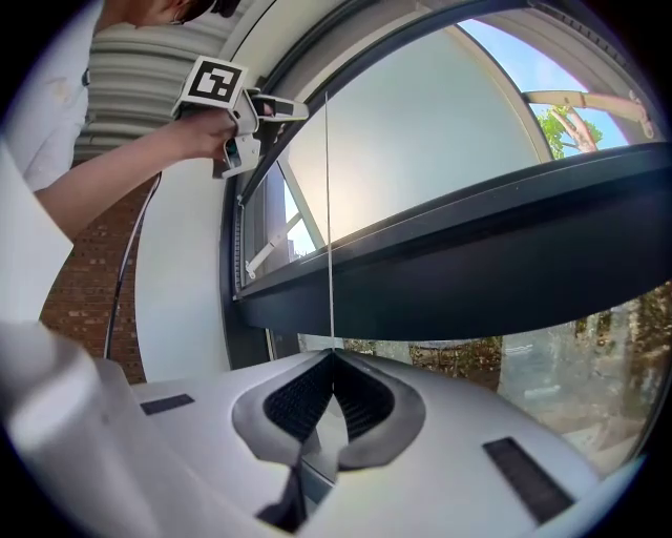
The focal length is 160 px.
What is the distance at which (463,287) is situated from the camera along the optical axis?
0.087m

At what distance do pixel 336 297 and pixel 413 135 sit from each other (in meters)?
0.475

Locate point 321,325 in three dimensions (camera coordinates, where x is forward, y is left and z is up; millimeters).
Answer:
(179, 17, -63)

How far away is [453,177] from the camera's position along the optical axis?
1.037ft

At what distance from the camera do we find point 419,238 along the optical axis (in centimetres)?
9.4

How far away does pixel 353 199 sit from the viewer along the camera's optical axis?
49.5cm

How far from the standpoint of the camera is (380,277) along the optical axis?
5.07 inches

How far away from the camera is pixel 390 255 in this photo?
0.387 feet

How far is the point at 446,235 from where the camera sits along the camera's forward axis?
86 mm

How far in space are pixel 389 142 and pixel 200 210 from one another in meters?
0.603

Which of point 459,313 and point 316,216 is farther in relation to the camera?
point 316,216

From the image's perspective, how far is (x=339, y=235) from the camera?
57.7 cm

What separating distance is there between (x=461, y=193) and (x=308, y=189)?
0.594 m

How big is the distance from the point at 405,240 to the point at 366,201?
42.8 centimetres

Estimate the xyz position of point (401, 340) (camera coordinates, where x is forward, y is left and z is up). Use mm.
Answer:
(118, -53, -57)

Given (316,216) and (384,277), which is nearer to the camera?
(384,277)

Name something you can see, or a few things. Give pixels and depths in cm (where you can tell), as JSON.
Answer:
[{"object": "cord", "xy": [328, 209]}, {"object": "bar", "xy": [482, 263], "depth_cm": 7.9}]

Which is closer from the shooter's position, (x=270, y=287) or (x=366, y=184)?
(x=270, y=287)
